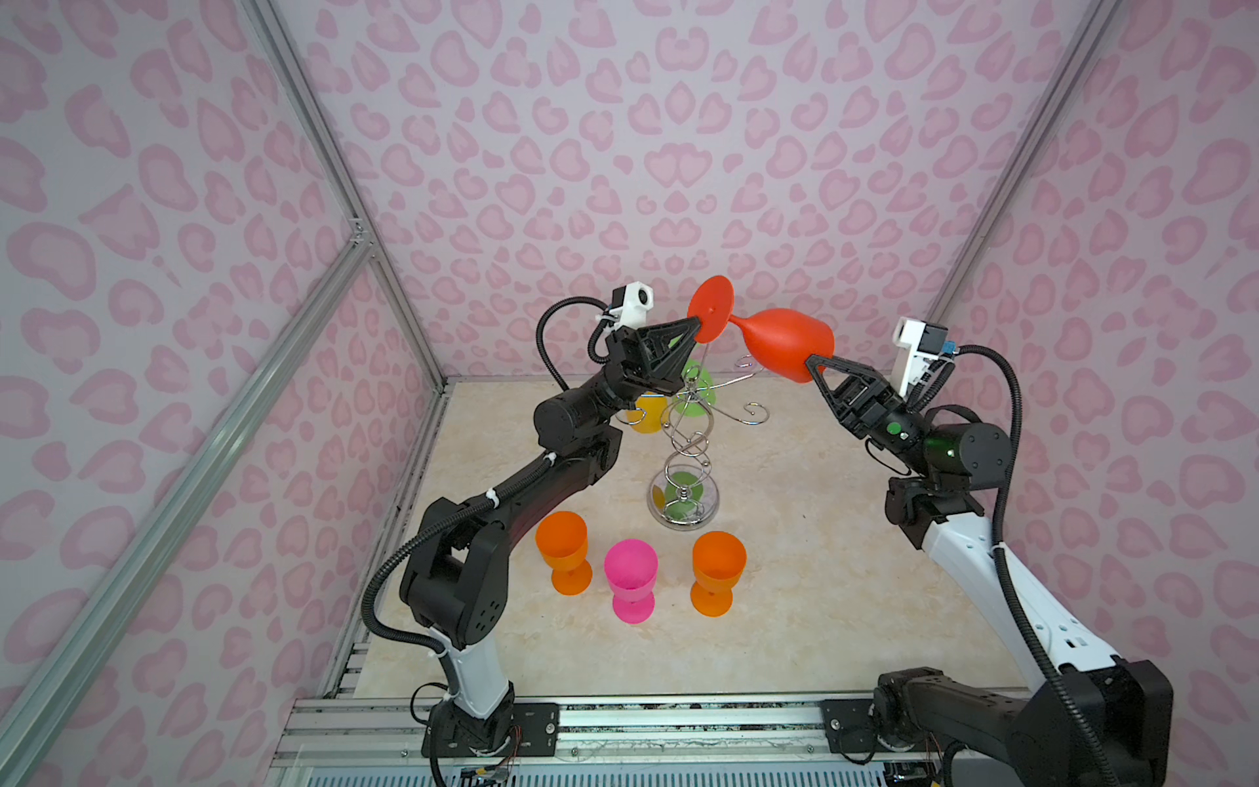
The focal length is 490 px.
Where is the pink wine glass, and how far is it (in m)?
(633, 582), 0.730 m
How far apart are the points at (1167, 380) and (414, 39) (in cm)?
117.2
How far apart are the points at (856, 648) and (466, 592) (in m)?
0.672
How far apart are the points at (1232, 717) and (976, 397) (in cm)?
59.8
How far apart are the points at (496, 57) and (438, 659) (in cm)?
85.3
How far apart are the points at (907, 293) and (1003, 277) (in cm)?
18.0
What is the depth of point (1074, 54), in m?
0.737
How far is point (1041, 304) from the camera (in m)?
0.855
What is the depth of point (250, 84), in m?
0.696
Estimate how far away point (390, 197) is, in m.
0.912
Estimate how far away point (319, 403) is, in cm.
85.6
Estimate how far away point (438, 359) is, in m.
1.214
